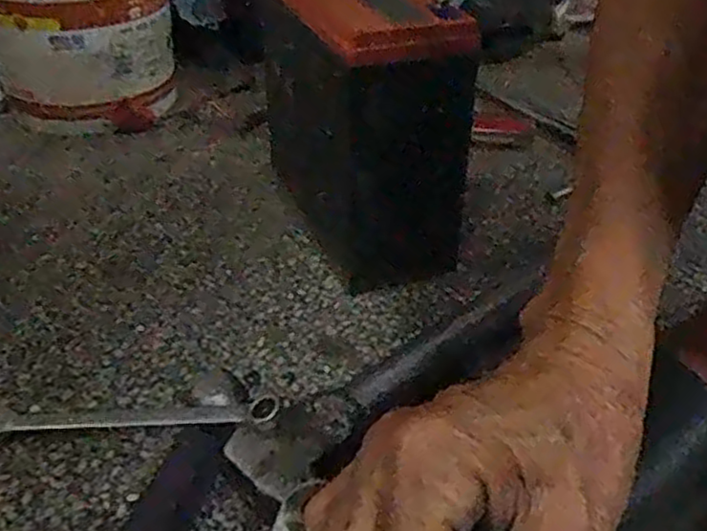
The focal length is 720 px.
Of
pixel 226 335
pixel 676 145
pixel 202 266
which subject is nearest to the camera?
pixel 676 145

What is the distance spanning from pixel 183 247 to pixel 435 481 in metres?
0.345

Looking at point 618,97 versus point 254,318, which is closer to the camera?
point 618,97

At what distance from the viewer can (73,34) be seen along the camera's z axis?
58.5cm

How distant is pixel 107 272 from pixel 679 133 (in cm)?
35.7

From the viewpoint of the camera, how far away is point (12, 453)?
0.366 m

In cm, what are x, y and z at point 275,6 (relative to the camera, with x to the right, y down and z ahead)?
(-8.0, -26.6, 72.6)

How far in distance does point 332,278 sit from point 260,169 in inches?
6.83

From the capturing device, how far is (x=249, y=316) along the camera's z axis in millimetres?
444

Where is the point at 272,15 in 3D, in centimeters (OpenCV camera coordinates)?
(-8.3, -25.5, 72.5)

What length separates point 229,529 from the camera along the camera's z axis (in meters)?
0.328

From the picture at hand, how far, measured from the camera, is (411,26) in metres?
0.840

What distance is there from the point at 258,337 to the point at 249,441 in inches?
4.16

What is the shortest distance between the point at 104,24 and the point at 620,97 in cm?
46.8

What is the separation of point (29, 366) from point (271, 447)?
167 mm

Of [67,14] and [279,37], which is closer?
[67,14]

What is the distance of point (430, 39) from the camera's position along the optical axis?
0.856 m

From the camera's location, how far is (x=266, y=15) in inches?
28.35

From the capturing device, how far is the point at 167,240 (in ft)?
1.685

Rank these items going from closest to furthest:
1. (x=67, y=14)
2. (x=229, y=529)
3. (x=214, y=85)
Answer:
(x=229, y=529) < (x=67, y=14) < (x=214, y=85)

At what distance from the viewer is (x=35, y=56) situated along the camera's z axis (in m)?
0.598

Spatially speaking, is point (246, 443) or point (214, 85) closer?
point (246, 443)

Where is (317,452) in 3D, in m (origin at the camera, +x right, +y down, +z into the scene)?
(-0.016, 0.082, 0.327)
